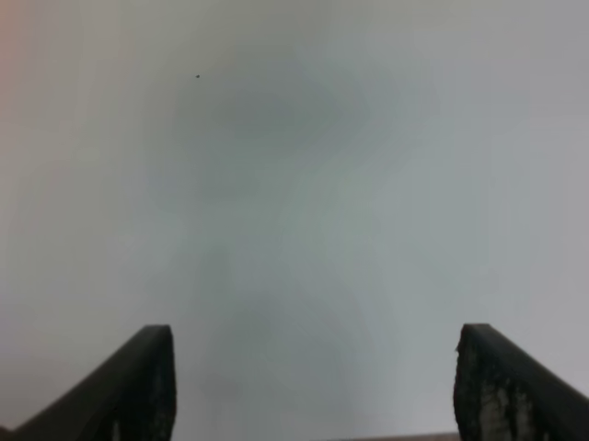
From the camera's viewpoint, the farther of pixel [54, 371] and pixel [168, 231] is pixel [168, 231].
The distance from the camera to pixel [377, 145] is 375 mm.
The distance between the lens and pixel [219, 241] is 354 mm.
